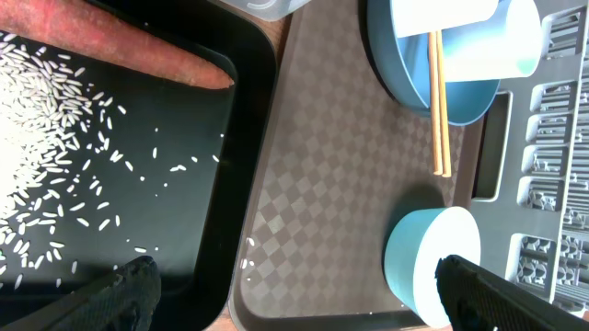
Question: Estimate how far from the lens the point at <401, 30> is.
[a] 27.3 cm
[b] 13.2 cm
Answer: [a]

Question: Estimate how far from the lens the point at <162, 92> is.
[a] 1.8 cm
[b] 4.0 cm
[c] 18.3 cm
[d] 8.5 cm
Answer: [c]

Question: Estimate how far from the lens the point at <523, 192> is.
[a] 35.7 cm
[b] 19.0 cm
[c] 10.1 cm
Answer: [a]

